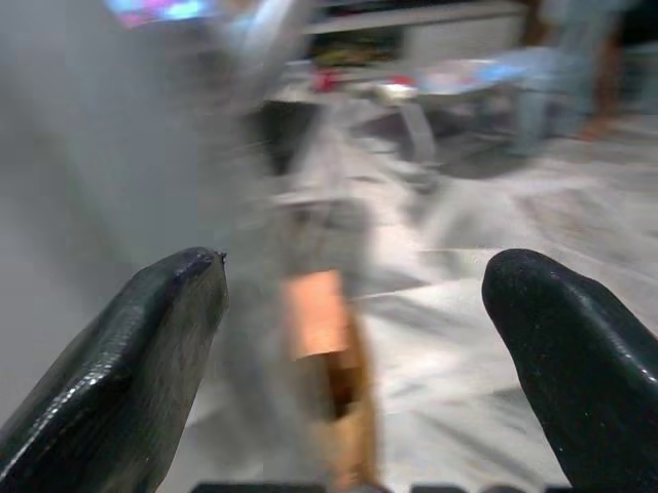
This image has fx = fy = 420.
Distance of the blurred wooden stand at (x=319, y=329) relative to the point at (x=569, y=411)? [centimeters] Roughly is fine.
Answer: 77 cm.
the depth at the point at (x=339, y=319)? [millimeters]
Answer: 838 mm.
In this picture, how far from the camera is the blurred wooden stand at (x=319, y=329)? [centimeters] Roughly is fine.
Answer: 82 cm.
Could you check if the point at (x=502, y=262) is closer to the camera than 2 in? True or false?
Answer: False.
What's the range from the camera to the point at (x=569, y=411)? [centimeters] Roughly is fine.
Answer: 7 cm.
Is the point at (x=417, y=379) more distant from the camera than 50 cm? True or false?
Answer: True.
